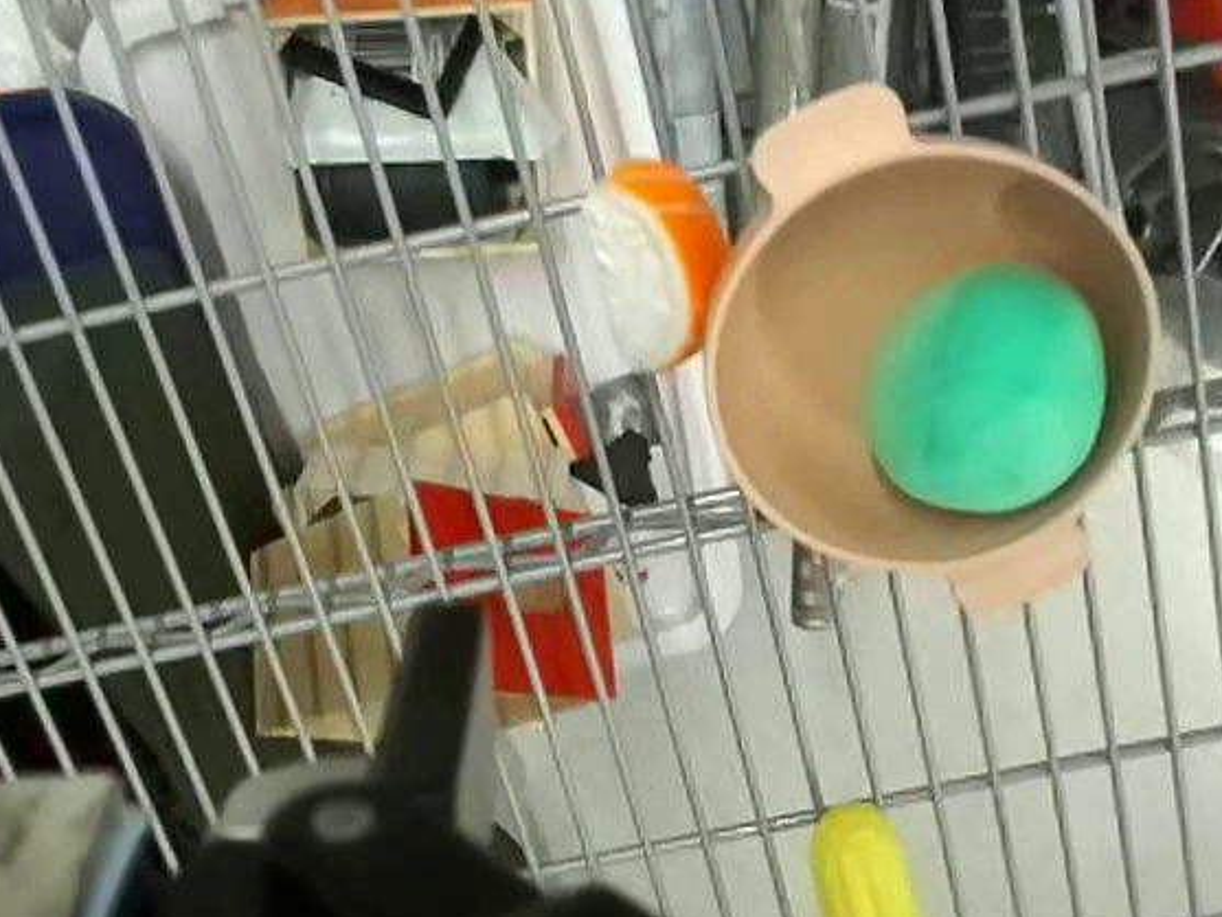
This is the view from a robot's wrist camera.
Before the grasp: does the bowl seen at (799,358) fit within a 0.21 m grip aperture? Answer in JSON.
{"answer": true}
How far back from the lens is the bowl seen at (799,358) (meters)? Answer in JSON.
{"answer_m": 0.450}
